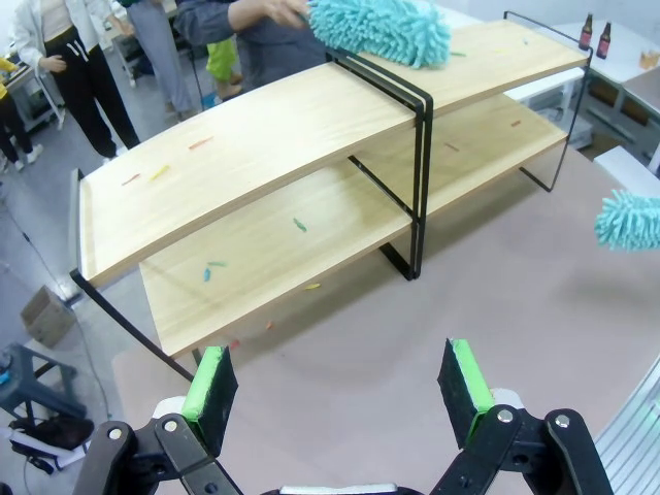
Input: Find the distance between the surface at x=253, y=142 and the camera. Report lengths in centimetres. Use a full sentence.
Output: The depth of the surface at x=253, y=142 is 41.0 cm.
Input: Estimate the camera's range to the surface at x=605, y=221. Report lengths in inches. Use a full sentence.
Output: The surface at x=605, y=221 lies at roughly 17.2 in from the camera.
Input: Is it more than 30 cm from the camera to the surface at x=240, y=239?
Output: yes
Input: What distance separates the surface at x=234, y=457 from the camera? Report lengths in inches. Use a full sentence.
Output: The camera is separated from the surface at x=234, y=457 by 20.4 in.
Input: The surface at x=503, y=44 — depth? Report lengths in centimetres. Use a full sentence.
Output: In this image, the depth of the surface at x=503, y=44 is roughly 50.4 cm.
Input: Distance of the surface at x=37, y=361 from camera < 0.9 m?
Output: no
